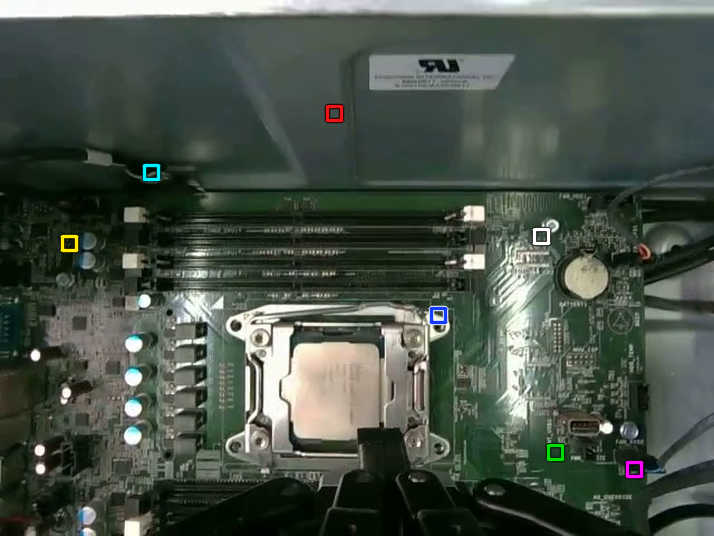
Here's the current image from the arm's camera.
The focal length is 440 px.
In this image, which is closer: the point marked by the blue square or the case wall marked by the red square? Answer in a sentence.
The case wall marked by the red square sits closer.
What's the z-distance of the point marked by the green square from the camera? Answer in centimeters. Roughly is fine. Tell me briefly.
Estimated at 20 centimeters.
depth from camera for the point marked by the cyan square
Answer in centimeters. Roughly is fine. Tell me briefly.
Approximately 19 centimeters.
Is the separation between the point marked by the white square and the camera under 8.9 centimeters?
no
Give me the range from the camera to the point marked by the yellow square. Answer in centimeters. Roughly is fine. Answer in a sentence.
It's 21 centimeters away.
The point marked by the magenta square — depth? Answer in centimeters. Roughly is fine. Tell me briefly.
20 centimeters or so.
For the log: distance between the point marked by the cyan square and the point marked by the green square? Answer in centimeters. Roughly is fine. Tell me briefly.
About 22 centimeters.
